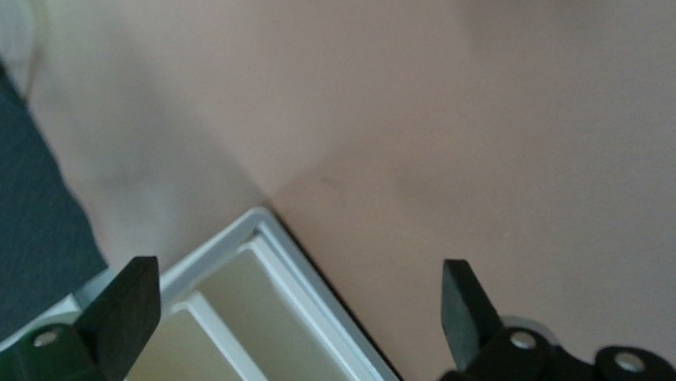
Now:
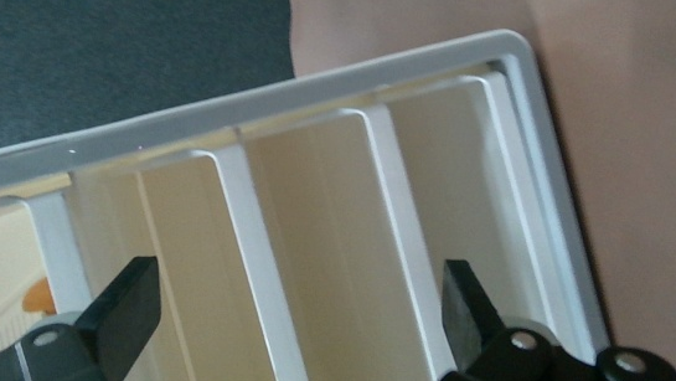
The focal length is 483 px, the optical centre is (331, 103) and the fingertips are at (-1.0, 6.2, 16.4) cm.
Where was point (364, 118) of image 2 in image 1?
[188, 306]
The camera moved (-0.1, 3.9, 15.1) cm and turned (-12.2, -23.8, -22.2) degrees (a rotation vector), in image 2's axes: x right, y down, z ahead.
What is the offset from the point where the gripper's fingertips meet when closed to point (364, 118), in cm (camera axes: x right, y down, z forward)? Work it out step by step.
In image 1: (188, 306)
Lens distortion: small
Corrected for the turn = (188, 306) rotated by (12.2, 23.8, 22.2) degrees = (351, 163)
Shift in y = 163 − 118 = 45 px
Pixels from centre = 163 − 103 = 60 px
Depth = (focal length × move down − pixels from centre × move ahead) ÷ shift = (483 × 3.9 − 60 × 15.1) ÷ 45 = (1883.7 − 906) ÷ 45 = 977.7 ÷ 45 = 21.7 cm
Right of the camera = (x − centre x) × depth ÷ focal length = (364 − 331) × 21.7 ÷ 483 = 1.5 cm
Down from the camera = (y − centre y) × depth ÷ focal length = (118 − 103) × 21.7 ÷ 483 = 0.7 cm
Offset = (right, down, depth) − fingertips = (1.5, 0.7, 21.7) − (-1.0, 6.2, 16.4) = (2.5, -5.5, 5.3) cm
Would the fingertips close on that exact spot? no
